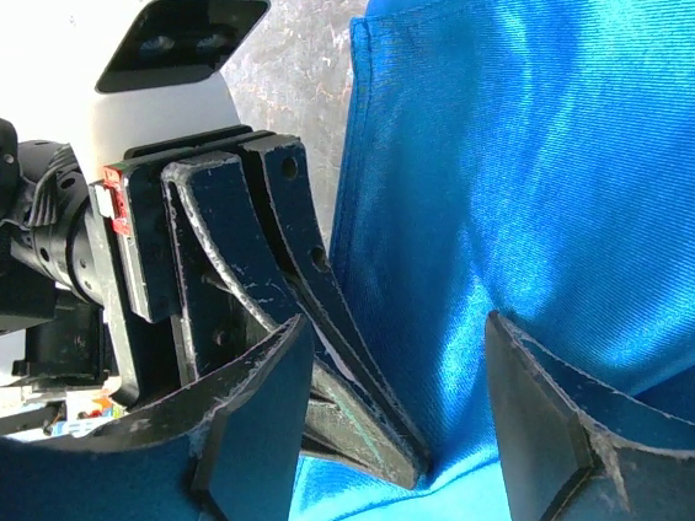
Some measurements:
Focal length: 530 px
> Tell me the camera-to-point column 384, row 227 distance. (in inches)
7.8in
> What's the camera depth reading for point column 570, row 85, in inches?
5.1in
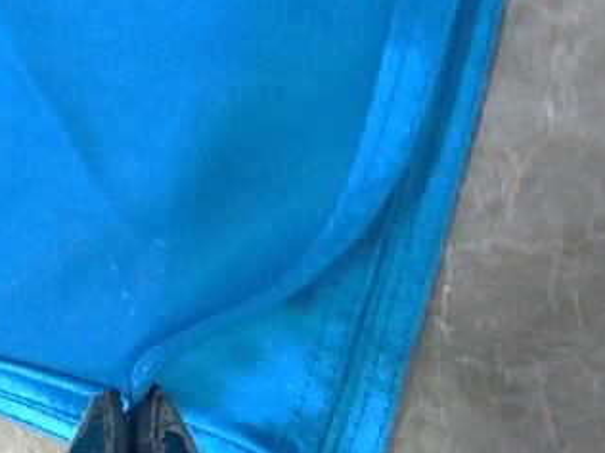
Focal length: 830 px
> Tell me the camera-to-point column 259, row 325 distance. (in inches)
6.7in
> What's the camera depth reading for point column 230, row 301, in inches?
6.7in
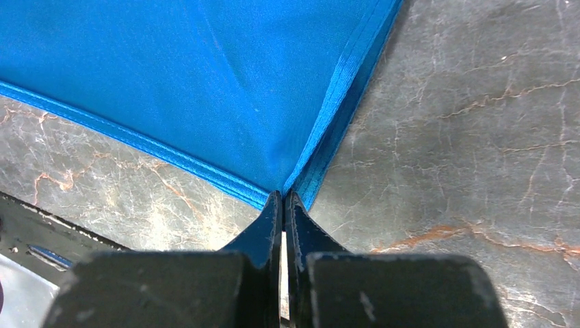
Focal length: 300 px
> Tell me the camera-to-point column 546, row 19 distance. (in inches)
3.9in
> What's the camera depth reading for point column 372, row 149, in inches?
5.6in
